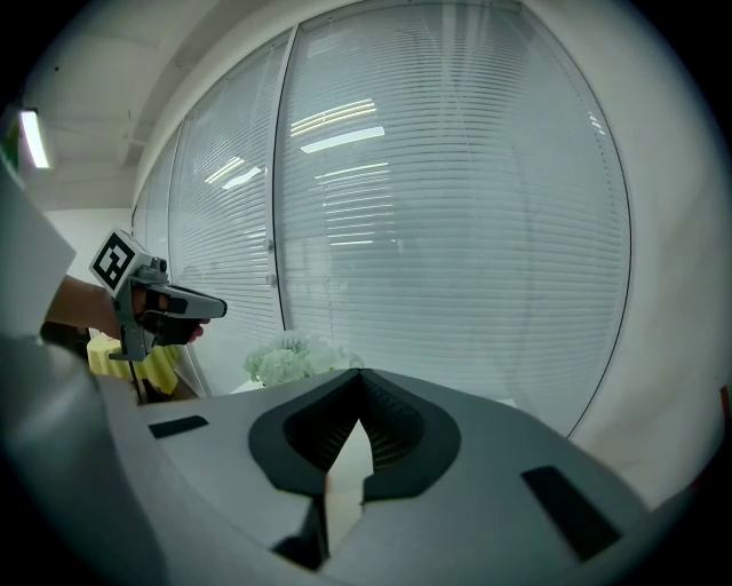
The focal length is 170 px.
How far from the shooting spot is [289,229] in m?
0.472

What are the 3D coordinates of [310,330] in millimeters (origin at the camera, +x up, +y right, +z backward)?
(-137, -167, -515)

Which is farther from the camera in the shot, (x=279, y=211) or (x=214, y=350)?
(x=214, y=350)

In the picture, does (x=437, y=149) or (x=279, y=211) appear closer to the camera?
(x=437, y=149)

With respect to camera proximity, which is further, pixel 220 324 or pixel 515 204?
pixel 220 324

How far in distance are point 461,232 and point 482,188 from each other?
114 millimetres

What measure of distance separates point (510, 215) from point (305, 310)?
58.8 centimetres

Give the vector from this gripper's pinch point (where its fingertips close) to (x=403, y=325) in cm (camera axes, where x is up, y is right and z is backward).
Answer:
(-4.6, 10.4, -31.4)

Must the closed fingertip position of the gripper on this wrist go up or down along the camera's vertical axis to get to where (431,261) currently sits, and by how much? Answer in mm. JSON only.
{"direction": "up", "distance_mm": 109}

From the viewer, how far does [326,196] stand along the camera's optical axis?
422 mm

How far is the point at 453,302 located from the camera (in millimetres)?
372

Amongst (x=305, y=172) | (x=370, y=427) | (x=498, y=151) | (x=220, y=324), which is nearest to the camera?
(x=370, y=427)

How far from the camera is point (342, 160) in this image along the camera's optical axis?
0.390 metres

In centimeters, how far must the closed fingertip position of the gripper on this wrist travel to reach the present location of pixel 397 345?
35.5

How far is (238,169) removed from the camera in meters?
0.489

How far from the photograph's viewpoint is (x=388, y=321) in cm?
43.0

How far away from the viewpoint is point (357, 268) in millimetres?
432

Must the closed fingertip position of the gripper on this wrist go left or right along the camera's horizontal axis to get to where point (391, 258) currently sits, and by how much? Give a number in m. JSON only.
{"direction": "right", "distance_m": 0.072}

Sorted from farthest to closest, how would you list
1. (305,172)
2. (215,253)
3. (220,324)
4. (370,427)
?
(220,324)
(215,253)
(305,172)
(370,427)

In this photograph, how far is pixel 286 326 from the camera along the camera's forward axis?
0.530m

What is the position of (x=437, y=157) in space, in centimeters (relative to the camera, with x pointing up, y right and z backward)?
(29.4, 16.7, -32.4)

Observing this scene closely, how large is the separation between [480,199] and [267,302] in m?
0.677

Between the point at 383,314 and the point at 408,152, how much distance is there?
0.399 meters

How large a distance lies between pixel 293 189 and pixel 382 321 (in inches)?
17.75

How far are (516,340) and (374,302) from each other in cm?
37.4

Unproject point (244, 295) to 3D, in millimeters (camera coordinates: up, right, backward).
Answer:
(-37, -455, -578)

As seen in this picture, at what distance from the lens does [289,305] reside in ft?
1.709
